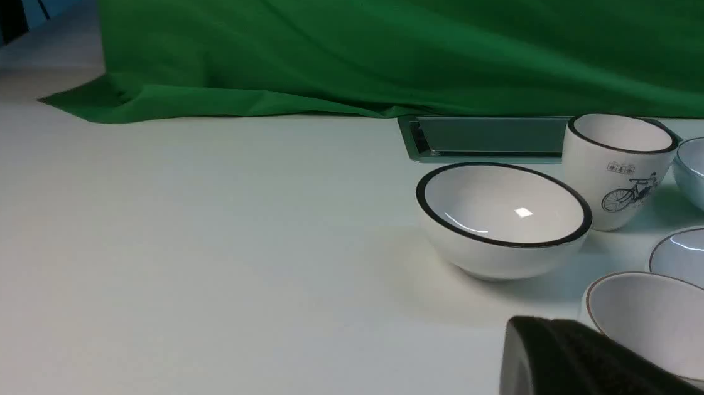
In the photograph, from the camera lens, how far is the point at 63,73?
758 millimetres

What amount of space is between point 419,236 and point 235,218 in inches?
5.84

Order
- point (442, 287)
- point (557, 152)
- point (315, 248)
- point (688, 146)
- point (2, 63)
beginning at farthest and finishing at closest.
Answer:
point (2, 63) → point (557, 152) → point (688, 146) → point (315, 248) → point (442, 287)

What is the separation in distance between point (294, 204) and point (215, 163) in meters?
0.111

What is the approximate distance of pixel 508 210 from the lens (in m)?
0.425

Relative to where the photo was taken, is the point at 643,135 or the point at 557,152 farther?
the point at 557,152

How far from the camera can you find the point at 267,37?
628 millimetres

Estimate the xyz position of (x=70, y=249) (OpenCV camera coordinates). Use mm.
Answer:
(-206, 38, 410)

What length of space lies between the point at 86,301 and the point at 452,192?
0.862ft

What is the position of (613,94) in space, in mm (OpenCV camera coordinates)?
(300, -118, 666)

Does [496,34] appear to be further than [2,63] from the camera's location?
No

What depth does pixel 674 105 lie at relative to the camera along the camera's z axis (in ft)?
2.214

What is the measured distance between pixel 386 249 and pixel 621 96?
1.322 ft

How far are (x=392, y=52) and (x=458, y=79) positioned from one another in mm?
82

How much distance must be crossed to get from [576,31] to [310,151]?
328mm

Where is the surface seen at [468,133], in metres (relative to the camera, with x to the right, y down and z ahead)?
(0.126, -0.070, 0.621)

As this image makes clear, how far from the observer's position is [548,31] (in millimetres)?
639

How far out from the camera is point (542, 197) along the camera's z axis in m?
0.415

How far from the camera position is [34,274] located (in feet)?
1.258

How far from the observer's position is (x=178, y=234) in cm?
43.2

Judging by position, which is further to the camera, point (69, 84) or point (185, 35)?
point (69, 84)

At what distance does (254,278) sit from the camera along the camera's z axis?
1.278ft

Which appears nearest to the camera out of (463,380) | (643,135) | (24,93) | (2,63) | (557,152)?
(463,380)
